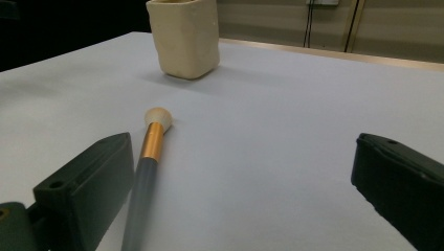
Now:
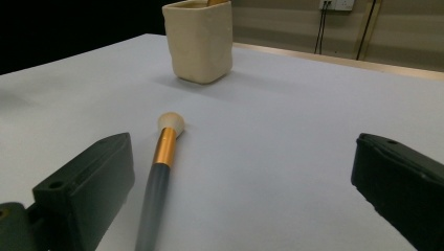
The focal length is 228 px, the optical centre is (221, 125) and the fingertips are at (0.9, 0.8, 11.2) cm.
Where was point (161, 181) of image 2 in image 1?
[149, 176]
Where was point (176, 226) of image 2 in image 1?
[165, 220]
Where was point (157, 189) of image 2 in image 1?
[145, 184]
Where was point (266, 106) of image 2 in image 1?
[254, 99]
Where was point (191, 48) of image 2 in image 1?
[176, 43]
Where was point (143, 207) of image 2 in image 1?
[131, 202]
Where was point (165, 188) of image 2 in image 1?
[153, 183]
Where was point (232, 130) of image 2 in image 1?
[221, 123]
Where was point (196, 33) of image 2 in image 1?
[181, 28]
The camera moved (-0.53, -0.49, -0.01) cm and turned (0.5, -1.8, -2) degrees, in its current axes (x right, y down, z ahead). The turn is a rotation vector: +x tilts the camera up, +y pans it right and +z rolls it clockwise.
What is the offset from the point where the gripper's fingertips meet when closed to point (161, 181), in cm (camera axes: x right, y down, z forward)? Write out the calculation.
Same point in image 1: (149, 176)
Lens distortion: small
With the camera's turn undone = (149, 176) rotated by (-0.5, 1.8, 2) degrees = (155, 175)
Shift in x = 155 − 161 = -6 px, too small to triangulate
Depth ≈ 18.3 cm
Right of the camera = (x − centre x) × depth ÷ focal length = (161 − 221) × 18.3 ÷ 228 = -4.8 cm
Down from the camera = (y − centre y) × depth ÷ focal length = (181 − 125) × 18.3 ÷ 228 = 4.5 cm
Offset = (right, down, depth) − fingertips = (-4.8, 4.5, 18.3) − (0.9, 0.8, 11.2) = (-5.7, 3.7, 7.1) cm
Between the fingers? no
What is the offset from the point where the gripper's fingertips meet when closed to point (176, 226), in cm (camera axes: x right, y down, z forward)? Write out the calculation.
Same point in image 1: (165, 220)
Lens distortion: small
With the camera's turn undone = (165, 220) rotated by (-0.5, 1.8, 2) degrees = (169, 220)
Shift in x = 169 − 176 = -7 px, too small to triangulate
Depth ≈ 16.4 cm
Right of the camera = (x − centre x) × depth ÷ focal length = (176 − 221) × 16.4 ÷ 228 = -3.2 cm
Down from the camera = (y − centre y) × depth ÷ focal length = (226 − 125) × 16.4 ÷ 228 = 7.3 cm
Offset = (right, down, depth) − fingertips = (-3.2, 7.3, 16.4) − (0.9, 0.8, 11.2) = (-4.1, 6.5, 5.2) cm
Between the fingers? no
